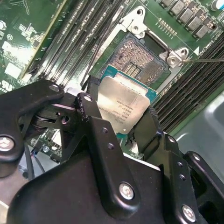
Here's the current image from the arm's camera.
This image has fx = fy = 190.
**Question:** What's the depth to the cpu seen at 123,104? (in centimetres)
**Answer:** Approximately 14.7 centimetres

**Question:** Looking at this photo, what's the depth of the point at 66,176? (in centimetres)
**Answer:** Approximately 6.6 centimetres

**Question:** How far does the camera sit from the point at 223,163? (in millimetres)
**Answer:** Approximately 155 millimetres

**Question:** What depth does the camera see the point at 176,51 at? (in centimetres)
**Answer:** Approximately 17.6 centimetres

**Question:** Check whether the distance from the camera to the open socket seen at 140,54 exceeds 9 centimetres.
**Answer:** Yes

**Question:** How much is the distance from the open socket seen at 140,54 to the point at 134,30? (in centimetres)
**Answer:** Approximately 2.2 centimetres

